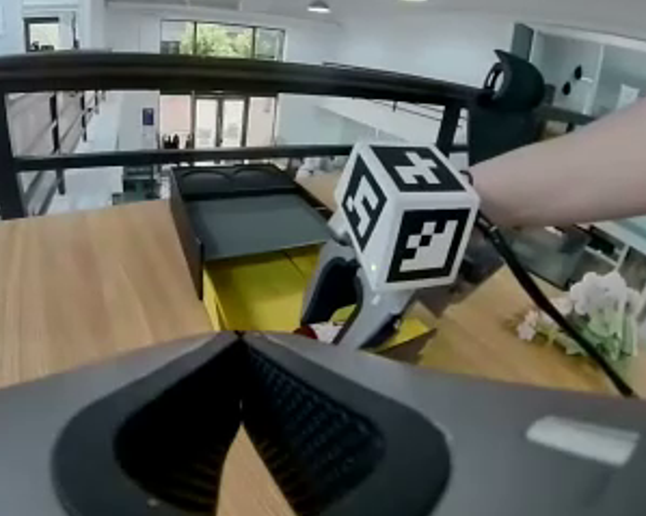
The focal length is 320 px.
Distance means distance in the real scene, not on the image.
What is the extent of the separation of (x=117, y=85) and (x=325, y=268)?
60.3cm

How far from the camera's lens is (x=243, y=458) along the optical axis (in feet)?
0.829

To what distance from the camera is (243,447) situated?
260 mm

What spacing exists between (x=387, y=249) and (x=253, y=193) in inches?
13.65

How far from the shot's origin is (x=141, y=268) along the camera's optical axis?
40.2 cm

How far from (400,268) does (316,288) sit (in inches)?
5.20

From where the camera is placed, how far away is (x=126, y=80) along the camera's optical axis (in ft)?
1.757

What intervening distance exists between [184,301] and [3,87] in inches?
23.84

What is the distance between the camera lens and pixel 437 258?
0.753 feet

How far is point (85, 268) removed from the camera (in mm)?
371

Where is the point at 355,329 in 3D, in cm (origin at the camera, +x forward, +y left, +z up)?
(28.6, -2.8, -6.0)

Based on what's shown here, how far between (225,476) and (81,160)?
707 mm

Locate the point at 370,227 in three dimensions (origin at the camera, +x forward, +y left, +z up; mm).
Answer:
(228, -33, 20)

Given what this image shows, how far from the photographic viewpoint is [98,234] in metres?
0.437

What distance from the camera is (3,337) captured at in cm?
25.0

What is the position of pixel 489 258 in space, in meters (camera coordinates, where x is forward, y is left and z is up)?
(0.293, -0.149, -0.004)

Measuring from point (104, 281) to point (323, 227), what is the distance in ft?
1.016

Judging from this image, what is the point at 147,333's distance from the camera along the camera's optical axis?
1.064 feet
